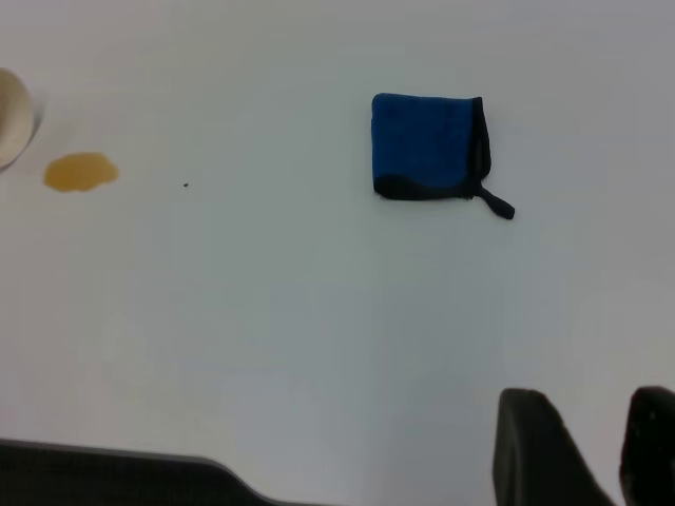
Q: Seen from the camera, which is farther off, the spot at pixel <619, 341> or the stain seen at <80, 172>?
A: The stain seen at <80, 172> is further away.
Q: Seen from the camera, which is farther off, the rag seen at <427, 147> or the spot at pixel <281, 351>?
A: The rag seen at <427, 147> is further away.
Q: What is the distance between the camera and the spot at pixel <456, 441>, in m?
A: The camera is 0.470 metres from the spot at pixel <456, 441>.
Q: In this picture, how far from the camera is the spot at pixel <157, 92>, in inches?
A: Close to 25.6 inches.
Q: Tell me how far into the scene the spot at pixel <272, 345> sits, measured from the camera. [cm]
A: About 50.8 centimetres.
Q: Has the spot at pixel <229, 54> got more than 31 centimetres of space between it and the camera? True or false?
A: True
